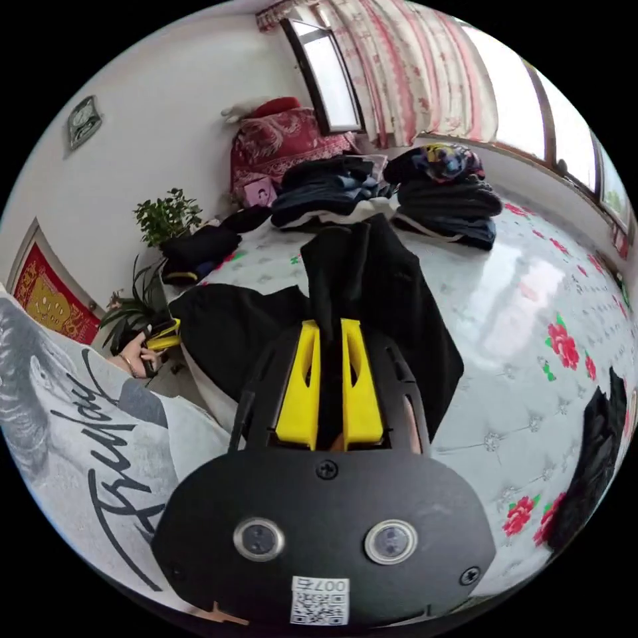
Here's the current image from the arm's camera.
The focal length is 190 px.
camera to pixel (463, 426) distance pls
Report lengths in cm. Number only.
29.3
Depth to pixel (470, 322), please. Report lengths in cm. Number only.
43.3
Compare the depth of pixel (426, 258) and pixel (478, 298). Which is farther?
pixel (426, 258)
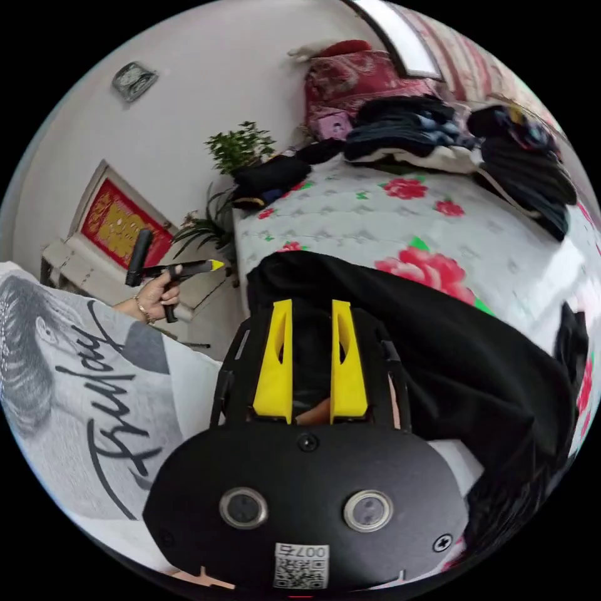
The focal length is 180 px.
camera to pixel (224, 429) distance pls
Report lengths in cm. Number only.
4.8
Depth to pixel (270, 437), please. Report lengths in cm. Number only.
4.6
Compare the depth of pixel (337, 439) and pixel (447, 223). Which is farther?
pixel (447, 223)
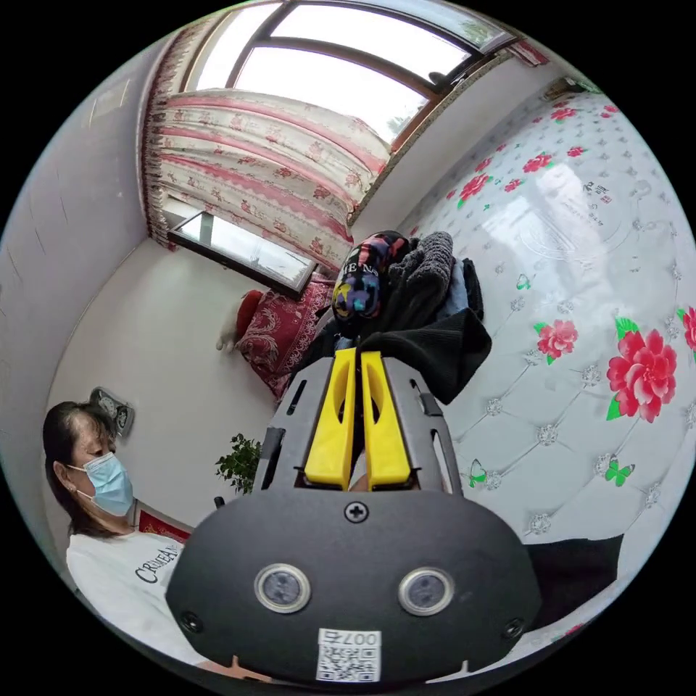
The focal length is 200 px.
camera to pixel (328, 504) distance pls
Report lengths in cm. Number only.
4.7
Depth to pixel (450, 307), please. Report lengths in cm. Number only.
49.3
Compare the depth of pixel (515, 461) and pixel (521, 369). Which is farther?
pixel (521, 369)
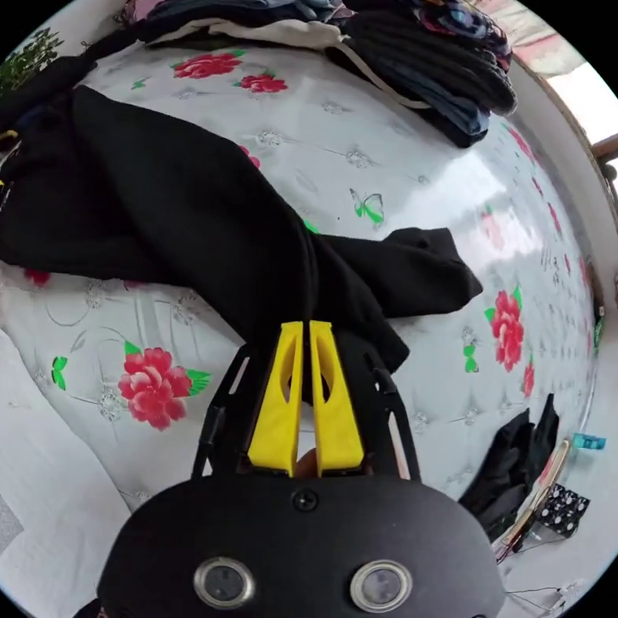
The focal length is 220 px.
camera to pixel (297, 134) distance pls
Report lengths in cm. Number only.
34.2
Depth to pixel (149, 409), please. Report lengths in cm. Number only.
22.7
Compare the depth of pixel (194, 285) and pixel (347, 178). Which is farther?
pixel (347, 178)
